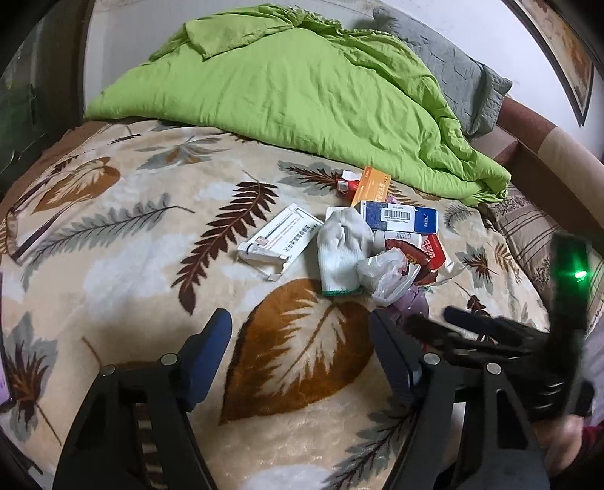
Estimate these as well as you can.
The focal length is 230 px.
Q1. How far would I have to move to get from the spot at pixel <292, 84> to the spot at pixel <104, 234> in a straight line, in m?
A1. 0.482 meters or so.

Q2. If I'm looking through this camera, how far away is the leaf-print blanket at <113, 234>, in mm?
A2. Close to 197 millimeters.

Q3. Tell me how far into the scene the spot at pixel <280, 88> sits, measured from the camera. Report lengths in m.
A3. 0.423 meters from the camera.

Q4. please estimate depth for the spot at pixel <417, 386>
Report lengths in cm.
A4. Its depth is about 6.4 centimeters.

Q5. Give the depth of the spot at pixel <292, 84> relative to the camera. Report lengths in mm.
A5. The spot at pixel <292, 84> sits about 433 millimeters away.

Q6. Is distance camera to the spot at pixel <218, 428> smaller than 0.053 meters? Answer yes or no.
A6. no

